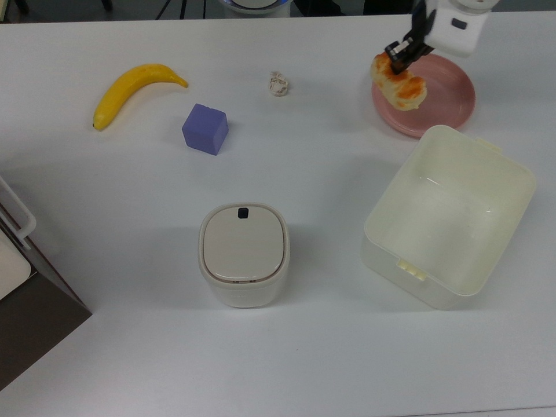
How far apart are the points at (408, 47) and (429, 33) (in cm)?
10.1
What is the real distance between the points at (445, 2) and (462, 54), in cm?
6.9
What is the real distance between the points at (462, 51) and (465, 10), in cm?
5.1
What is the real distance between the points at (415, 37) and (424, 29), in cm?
2.5
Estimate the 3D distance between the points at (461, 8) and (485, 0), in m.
0.029
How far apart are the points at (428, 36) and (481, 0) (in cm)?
7.4
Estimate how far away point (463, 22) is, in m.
0.665
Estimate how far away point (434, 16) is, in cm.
67.1
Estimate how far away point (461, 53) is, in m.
0.678
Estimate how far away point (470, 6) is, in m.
0.655
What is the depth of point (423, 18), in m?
0.725
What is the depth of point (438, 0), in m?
0.665
